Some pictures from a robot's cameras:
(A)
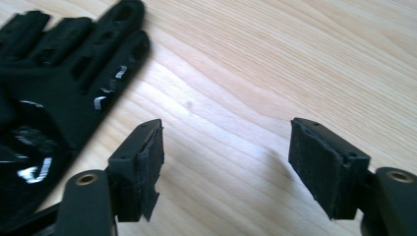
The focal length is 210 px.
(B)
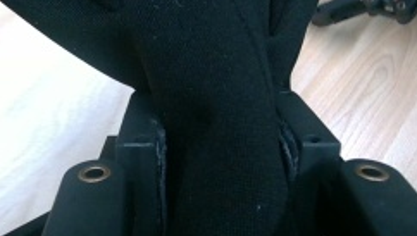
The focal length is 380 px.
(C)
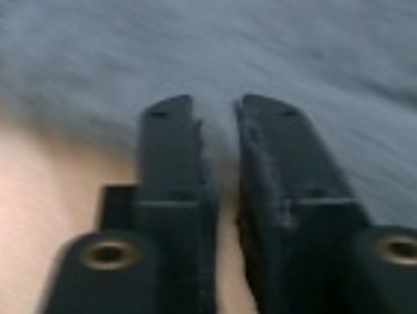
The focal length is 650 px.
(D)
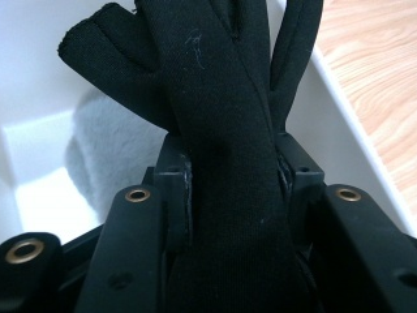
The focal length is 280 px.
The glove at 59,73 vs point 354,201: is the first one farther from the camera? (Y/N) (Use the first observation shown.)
Y
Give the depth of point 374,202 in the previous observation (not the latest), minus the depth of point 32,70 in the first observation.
-0.027 m
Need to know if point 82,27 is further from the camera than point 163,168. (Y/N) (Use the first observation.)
Y
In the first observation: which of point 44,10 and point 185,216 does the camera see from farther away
Point 44,10
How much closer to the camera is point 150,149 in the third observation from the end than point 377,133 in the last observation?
0.231 m
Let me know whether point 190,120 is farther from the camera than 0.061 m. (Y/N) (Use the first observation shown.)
Y
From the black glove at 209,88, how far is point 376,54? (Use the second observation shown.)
0.268 m
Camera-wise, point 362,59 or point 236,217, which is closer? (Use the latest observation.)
Point 236,217
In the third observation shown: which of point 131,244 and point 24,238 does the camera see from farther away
Point 24,238
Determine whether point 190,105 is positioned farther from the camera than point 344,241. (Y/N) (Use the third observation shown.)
Y
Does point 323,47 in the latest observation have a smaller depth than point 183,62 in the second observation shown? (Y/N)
N
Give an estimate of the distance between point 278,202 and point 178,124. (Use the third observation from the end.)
0.030 m
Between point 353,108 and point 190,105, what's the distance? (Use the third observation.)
0.025 m
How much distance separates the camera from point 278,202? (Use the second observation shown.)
0.080 m
